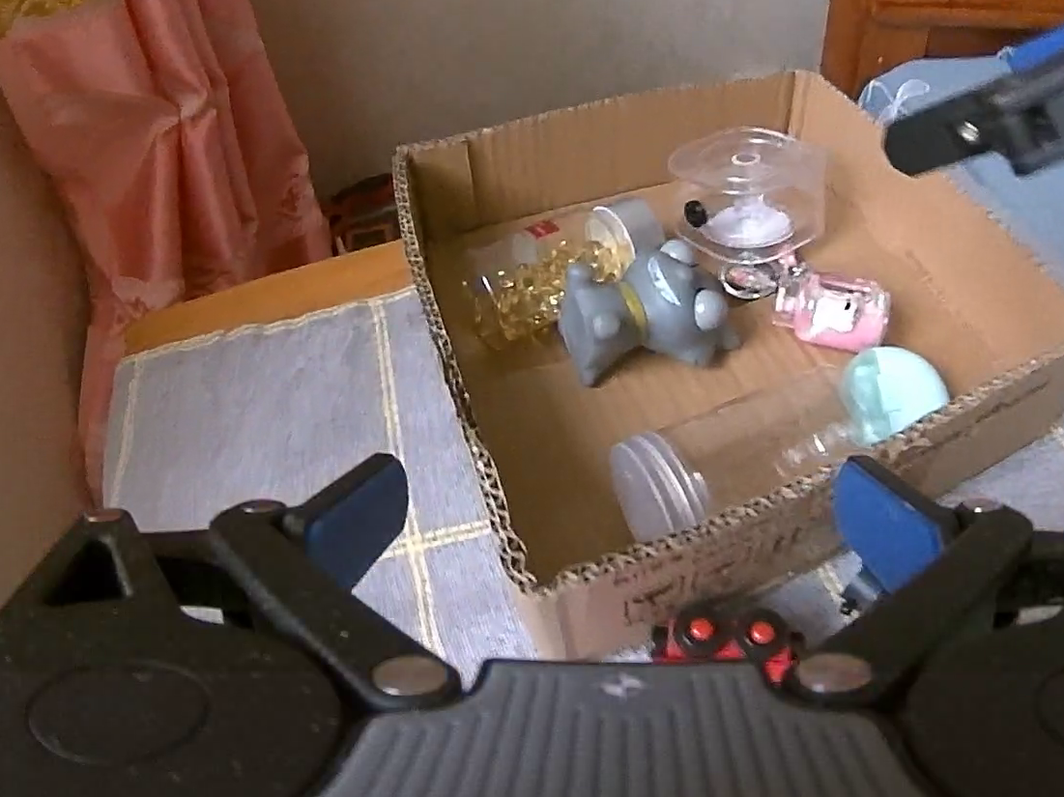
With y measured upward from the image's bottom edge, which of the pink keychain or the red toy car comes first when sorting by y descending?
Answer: the pink keychain
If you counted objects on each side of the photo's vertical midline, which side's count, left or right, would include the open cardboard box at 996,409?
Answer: right
